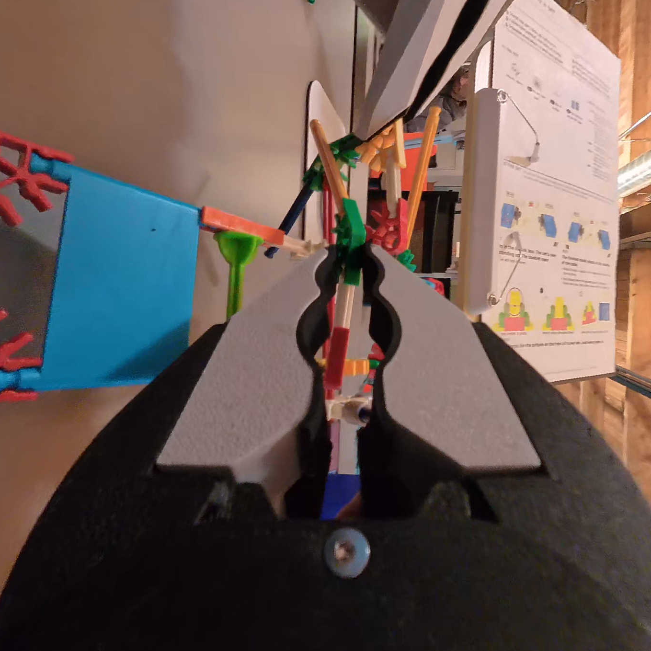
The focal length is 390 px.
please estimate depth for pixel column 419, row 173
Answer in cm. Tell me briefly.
The distance from the camera to pixel column 419, row 173 is 18.7 centimetres.
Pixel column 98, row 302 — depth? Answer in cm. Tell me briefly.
Looking through the camera, pixel column 98, row 302 is about 10.6 centimetres away.
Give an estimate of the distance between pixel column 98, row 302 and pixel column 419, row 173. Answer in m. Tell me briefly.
Straight-line distance, pixel column 98, row 302 to pixel column 419, row 173: 0.153 metres.
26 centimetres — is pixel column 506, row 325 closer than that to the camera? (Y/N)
N
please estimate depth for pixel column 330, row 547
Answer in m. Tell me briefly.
The distance from the camera to pixel column 330, row 547 is 0.054 metres.
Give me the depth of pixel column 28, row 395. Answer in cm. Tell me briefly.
From the viewpoint of this photo, pixel column 28, row 395 is 10.1 centimetres away.
